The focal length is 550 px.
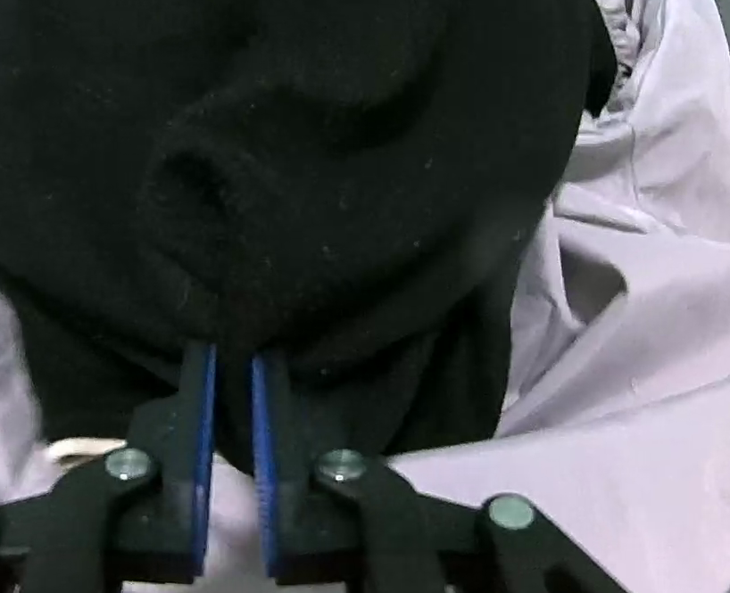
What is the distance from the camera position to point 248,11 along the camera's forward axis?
0.180m

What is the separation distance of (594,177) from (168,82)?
0.627ft

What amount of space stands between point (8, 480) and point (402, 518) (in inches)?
7.06

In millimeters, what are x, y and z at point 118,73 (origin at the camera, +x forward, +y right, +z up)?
(178, -91, 84)

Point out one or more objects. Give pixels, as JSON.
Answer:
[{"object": "white cord", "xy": [77, 448]}]

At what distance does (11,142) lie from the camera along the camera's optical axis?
0.586 feet

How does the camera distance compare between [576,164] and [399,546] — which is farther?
[576,164]

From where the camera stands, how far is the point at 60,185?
17.5 centimetres

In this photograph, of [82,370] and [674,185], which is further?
[674,185]

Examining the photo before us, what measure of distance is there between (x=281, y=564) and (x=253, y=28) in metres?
0.176

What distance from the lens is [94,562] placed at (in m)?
0.058

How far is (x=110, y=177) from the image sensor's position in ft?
0.571

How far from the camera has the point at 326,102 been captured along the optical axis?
0.519ft

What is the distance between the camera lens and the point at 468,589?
7.9cm

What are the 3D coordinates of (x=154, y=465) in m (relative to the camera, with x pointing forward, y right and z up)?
(0.079, -0.032, -0.028)

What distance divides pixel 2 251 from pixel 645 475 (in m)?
0.257

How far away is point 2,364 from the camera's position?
204 millimetres

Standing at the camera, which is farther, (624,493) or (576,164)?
(576,164)
